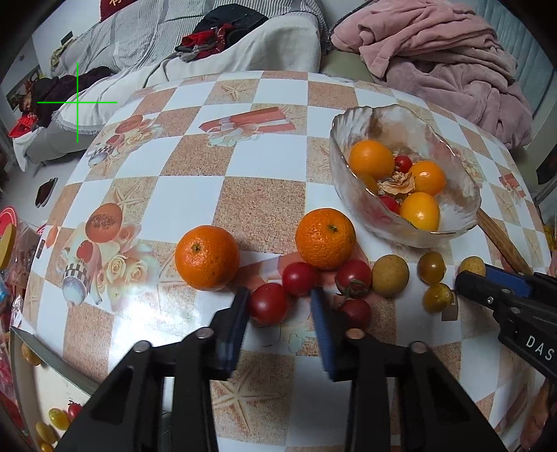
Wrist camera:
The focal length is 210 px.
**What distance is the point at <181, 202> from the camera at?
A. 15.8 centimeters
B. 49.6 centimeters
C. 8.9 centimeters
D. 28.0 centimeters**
A. 15.8 centimeters

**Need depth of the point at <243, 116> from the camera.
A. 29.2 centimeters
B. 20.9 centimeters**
B. 20.9 centimeters

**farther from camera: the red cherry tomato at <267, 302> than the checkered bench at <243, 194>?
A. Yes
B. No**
B. No

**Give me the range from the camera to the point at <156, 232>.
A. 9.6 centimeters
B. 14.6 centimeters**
B. 14.6 centimeters

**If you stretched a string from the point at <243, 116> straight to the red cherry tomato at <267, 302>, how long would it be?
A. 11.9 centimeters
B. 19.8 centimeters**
B. 19.8 centimeters

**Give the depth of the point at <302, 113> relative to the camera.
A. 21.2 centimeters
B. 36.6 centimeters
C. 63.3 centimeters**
A. 21.2 centimeters

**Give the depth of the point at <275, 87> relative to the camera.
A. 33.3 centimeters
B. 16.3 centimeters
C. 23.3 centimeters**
C. 23.3 centimeters

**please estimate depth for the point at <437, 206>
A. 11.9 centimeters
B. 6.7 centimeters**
A. 11.9 centimeters

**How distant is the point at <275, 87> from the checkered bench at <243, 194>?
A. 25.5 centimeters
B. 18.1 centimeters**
B. 18.1 centimeters

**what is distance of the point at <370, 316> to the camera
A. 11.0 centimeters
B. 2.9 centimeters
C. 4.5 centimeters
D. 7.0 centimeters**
A. 11.0 centimeters

